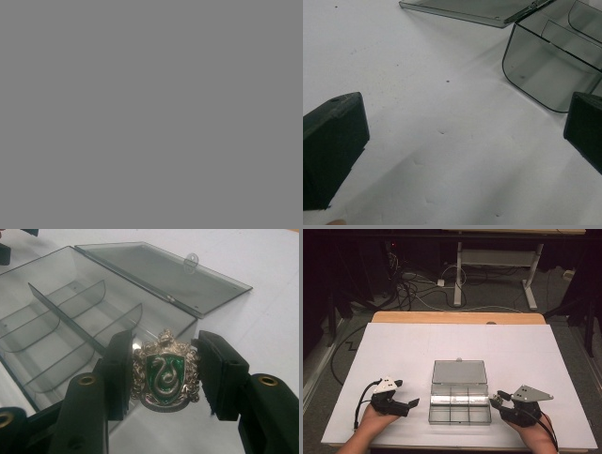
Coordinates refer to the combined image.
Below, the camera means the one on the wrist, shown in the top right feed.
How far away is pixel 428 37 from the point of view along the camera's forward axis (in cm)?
18.1

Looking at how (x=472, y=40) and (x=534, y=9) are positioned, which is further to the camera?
(x=472, y=40)

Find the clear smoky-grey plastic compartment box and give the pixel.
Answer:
[549,76]

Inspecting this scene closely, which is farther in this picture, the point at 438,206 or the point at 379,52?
the point at 379,52

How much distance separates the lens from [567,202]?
0.110 m

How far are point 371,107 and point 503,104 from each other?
90mm

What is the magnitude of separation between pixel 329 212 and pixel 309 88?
83mm

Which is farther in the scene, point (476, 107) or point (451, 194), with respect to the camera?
point (476, 107)

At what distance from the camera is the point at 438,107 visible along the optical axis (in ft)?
0.453

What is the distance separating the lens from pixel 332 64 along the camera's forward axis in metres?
0.150

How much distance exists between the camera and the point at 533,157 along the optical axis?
0.406 ft

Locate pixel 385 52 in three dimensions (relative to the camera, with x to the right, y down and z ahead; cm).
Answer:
(-5.4, -4.8, 16.4)

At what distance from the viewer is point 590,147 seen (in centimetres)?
6.3

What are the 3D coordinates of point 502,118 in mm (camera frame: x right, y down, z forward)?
(34, 4, 138)

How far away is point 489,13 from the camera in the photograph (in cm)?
15.5

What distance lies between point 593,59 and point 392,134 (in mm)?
191

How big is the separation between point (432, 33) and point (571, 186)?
0.523 feet

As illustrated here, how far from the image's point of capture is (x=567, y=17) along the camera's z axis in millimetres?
214
